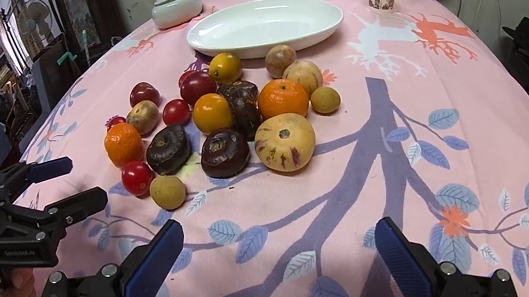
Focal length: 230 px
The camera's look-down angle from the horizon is 49 deg.
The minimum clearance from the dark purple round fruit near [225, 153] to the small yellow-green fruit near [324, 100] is 7.3 cm.
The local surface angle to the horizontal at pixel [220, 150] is 10 deg.
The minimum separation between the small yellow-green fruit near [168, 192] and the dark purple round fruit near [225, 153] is 2.0 cm.
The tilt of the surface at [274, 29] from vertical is 90 deg.
